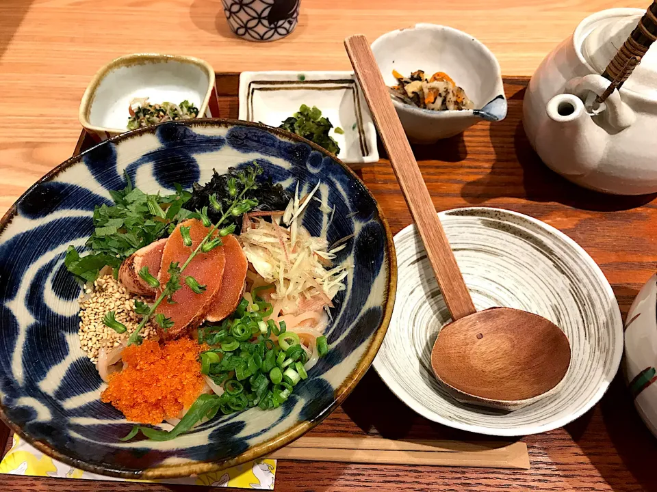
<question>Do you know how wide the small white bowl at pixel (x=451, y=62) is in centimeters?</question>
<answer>8.1 centimetres.</answer>
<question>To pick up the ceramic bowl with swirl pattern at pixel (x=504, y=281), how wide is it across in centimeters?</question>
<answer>12.2 centimetres.</answer>
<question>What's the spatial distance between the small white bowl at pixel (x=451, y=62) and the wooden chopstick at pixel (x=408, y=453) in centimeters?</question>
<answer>27.5 centimetres.</answer>
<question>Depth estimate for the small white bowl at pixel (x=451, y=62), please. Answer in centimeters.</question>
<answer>39.8 centimetres.</answer>
